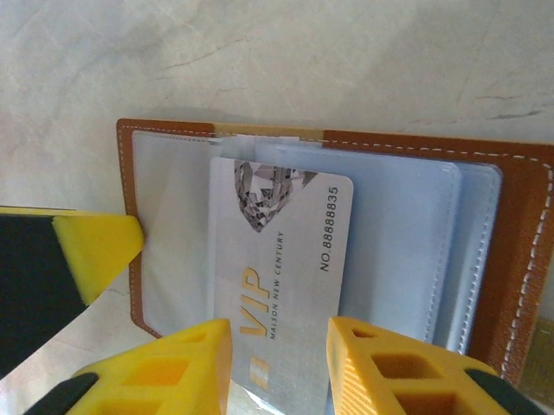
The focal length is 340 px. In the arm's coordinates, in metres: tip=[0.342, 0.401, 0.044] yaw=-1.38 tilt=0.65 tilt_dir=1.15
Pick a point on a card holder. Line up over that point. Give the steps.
Card holder: at (512, 260)
Going straight down, the gripper lands at: (308, 313)
Gap right in the picture ≈ 0.052 m
Gap up in the picture ≈ 0.023 m
Picture right, in the arm's axes = (cos(yaw), sin(yaw)) = (cos(-1.38), sin(-1.38)) = (0.190, -0.982)
Picture up, in the arm's axes = (-sin(yaw), cos(yaw)) = (0.982, 0.190)
Move = gap right × picture right + gap up × picture up = 0.052 × (0.190, -0.982) + 0.023 × (0.982, 0.190) = (0.032, -0.047) m
Goal = tip + move = (0.342, 0.401) + (0.032, -0.047) = (0.374, 0.354) m
Length of the move = √(0.032² + (-0.047)²) = 0.057 m
Lined up before moving (within 0.02 m)? 0.057 ≥ 0.02, so no
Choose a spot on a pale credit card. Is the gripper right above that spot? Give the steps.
Pale credit card: at (279, 277)
Going straight down, the gripper lands at: (308, 313)
Gap right in the picture ≈ -0.010 m
Gap up in the picture ≈ 0.011 m
Picture right, in the arm's axes = (cos(yaw), sin(yaw)) = (cos(-1.38), sin(-1.38)) = (0.190, -0.982)
Picture up, in the arm's axes = (-sin(yaw), cos(yaw)) = (0.982, 0.190)
Move = gap right × picture right + gap up × picture up = -0.010 × (0.190, -0.982) + 0.011 × (0.982, 0.190) = (0.009, 0.012) m
Goal = tip + move = (0.342, 0.401) + (0.009, 0.012) = (0.351, 0.413) m
Length of the move = √(0.009² + 0.012²) = 0.015 m
Lined up (within 0.02 m)? 0.015 < 0.02, so yes
